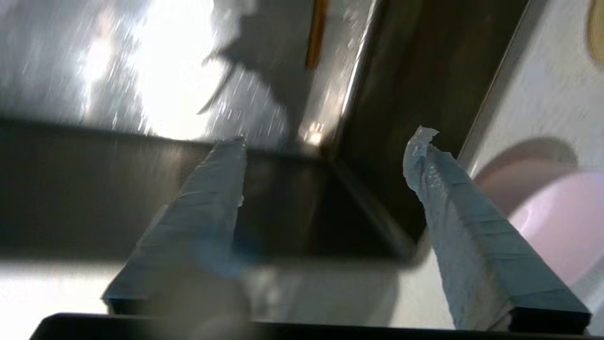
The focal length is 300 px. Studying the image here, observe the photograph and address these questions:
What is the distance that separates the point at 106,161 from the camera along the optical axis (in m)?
0.308

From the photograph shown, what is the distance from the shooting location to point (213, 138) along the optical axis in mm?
403

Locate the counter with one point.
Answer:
(542, 94)

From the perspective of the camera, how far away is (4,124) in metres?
0.319

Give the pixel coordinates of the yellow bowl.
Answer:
[597,28]

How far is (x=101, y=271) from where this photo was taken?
204mm

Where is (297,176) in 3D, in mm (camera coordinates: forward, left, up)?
(379, 7, -6)

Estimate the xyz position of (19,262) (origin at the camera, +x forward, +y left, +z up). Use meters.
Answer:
(0.193, 0.183, -0.059)

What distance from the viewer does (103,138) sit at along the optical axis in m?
0.346

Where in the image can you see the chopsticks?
[316, 33]

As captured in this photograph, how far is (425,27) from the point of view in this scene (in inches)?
11.98

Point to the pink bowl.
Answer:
[561, 222]

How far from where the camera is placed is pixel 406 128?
33.0cm

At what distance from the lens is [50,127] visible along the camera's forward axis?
0.337 meters
